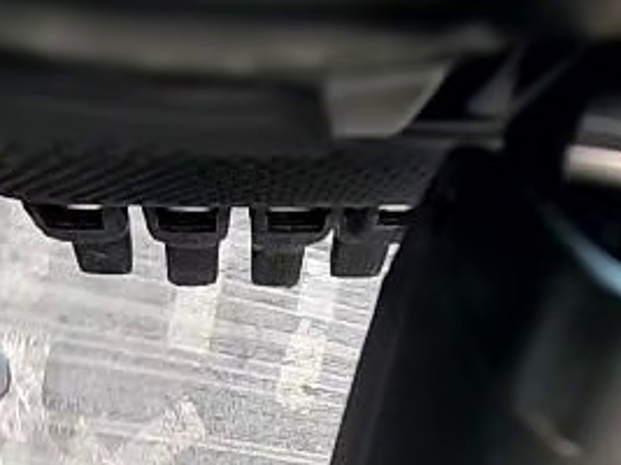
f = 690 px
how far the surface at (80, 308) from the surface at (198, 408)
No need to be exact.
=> That's roughly 15 cm.
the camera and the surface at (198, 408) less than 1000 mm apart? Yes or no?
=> Yes.
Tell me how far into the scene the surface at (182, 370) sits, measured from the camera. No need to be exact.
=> The camera is 64 cm from the surface at (182, 370).
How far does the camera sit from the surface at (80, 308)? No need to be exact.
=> 60 cm from the camera.
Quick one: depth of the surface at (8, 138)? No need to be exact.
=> Estimated at 6 cm.
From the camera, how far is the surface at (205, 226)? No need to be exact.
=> 11 cm.
